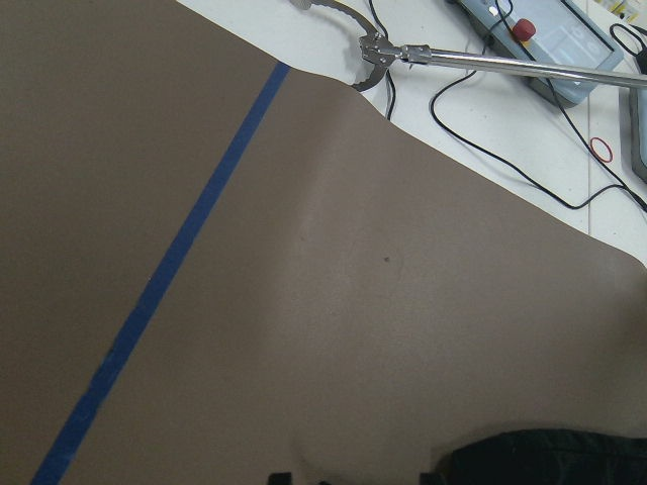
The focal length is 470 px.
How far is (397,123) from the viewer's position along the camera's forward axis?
20.83 inches

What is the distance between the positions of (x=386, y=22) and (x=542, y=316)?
0.425 meters

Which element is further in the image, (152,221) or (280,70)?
(280,70)

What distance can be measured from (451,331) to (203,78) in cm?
23.7

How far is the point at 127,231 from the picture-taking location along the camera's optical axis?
0.255 metres

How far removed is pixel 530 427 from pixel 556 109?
51.7 cm

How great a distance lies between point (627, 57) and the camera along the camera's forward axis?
0.826 m

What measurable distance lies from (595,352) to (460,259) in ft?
0.414

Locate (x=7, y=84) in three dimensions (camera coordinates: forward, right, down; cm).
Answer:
(26.4, -17.9, -9.1)

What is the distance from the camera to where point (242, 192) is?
292 millimetres

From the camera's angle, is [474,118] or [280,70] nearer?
[280,70]

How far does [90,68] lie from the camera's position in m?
0.289

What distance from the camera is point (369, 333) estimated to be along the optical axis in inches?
11.22

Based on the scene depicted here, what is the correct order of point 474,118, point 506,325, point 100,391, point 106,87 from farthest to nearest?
1. point 474,118
2. point 506,325
3. point 106,87
4. point 100,391

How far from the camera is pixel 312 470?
0.787ft

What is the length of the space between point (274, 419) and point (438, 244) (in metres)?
0.168

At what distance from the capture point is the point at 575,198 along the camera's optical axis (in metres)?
0.597

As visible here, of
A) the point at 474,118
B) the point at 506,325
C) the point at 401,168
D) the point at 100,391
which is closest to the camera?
the point at 100,391

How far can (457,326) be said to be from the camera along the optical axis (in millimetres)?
311

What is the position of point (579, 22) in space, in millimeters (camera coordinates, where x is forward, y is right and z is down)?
(739, 404, -352)

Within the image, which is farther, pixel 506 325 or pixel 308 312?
pixel 506 325

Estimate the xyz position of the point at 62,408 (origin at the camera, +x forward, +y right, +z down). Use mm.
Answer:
(210, -118, 73)

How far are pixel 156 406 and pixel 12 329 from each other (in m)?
0.074
